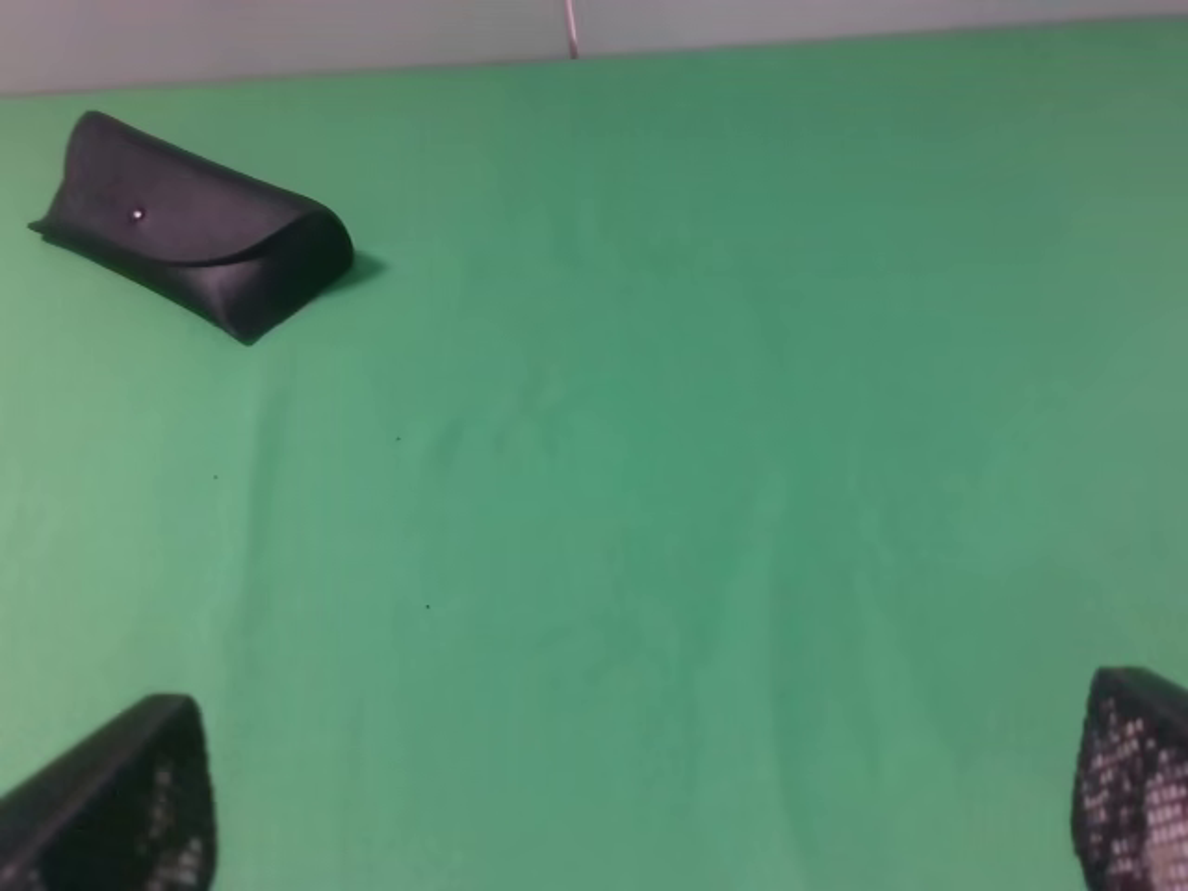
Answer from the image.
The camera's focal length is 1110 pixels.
<question>Before I do anything, I need to know how wide the black case near (236, 249) is.
A: 2.7 in
B: 4.9 in
C: 1.5 in</question>
<answer>A: 2.7 in</answer>
<question>Estimate depth: the black case near (236, 249).
A: 4.4 in
B: 20.5 in
C: 12.2 in
D: 7.3 in</question>
<answer>B: 20.5 in</answer>
